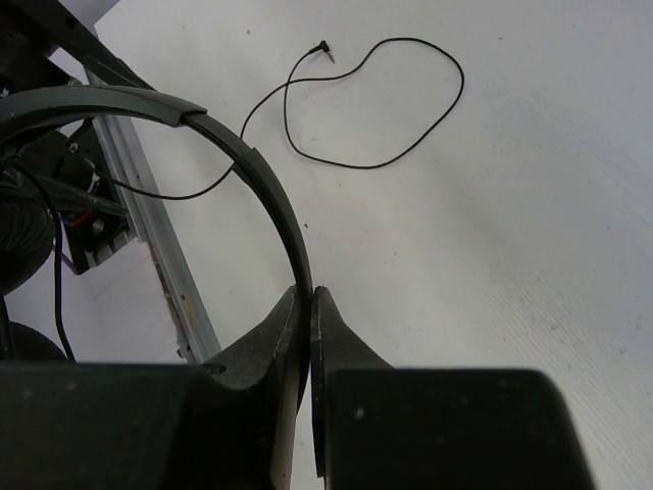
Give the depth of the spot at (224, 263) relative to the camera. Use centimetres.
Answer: 45.0cm
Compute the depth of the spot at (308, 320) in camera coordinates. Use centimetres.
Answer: 11.5cm
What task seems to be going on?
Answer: The gripper seems to be holding or moving what looks like a pair of headphones by its band.
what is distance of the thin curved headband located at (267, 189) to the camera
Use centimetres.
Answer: 11.5cm
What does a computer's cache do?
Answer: It keeps often-used data close at hand so it can be reached faster.
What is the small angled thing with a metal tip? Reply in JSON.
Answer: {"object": "audio jack plug"}
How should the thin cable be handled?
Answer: Lift it gently without yanking or kinking it, and keep it from snagging on the gripper.
